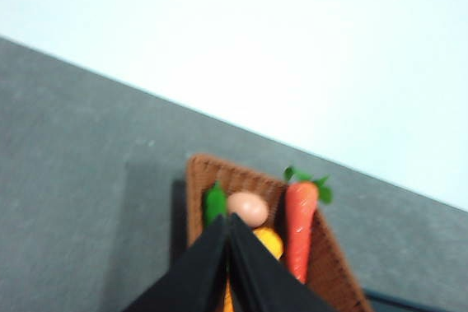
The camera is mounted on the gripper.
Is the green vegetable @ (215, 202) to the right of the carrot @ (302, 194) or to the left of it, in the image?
Left
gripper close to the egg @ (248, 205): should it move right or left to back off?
Left
